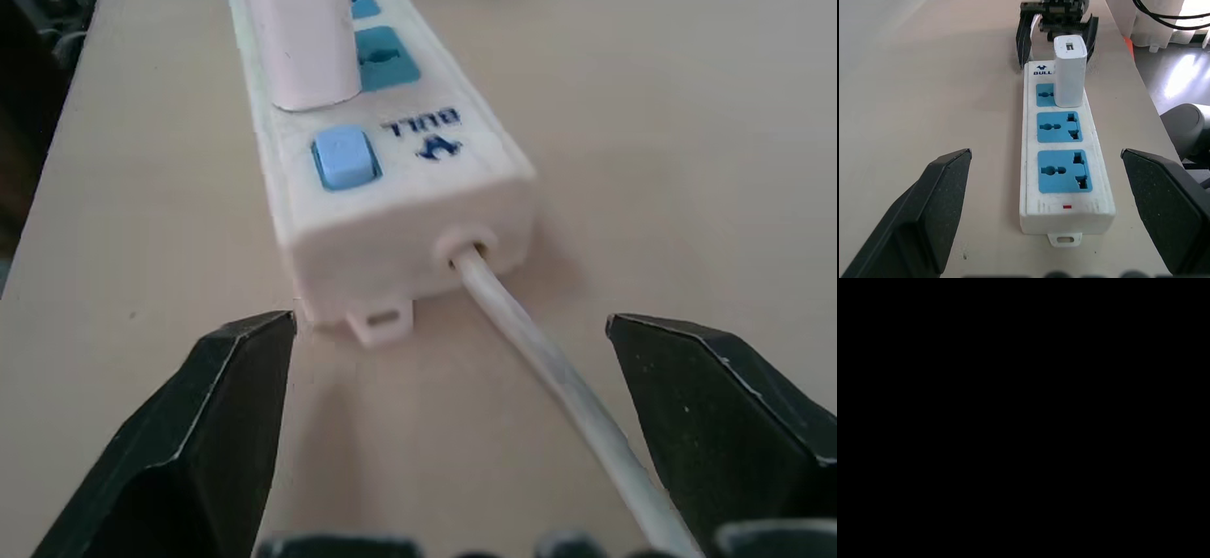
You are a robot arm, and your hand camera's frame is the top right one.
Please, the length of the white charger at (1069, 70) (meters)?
Around 0.055 meters
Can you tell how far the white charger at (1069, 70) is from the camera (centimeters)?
Around 16.2 centimeters
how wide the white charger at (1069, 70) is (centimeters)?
Around 2.2 centimeters
